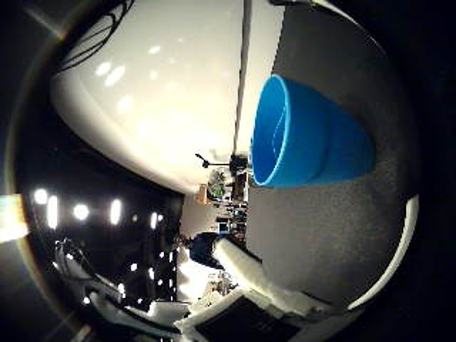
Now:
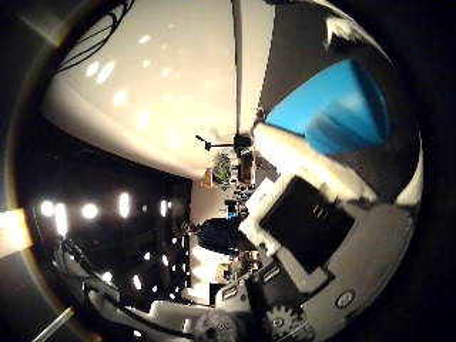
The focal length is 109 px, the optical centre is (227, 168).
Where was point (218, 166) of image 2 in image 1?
[213, 182]
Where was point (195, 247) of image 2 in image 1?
[183, 263]
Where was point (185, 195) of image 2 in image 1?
[177, 210]
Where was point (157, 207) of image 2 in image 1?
[147, 218]
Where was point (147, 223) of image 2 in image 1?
[136, 233]
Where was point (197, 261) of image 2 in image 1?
[184, 277]
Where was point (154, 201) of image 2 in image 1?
[145, 212]
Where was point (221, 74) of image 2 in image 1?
[224, 104]
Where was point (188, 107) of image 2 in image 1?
[192, 127]
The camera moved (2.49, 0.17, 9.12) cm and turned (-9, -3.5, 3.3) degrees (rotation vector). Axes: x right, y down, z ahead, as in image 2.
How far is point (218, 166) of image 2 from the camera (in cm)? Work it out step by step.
Match in image 1: (213, 182)
Lens distortion: small
Without the rotation = (213, 182) rotated by (9, 3.5, -3.3) degrees = (220, 165)
Shift in x = 220 - 218 = 2 px, too small to triangulate
Depth by eye ~ 153.5 cm
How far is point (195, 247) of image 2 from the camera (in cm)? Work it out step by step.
Match in image 1: (183, 263)
Lens distortion: too large to triangulate
Depth by eye ~ 560.8 cm
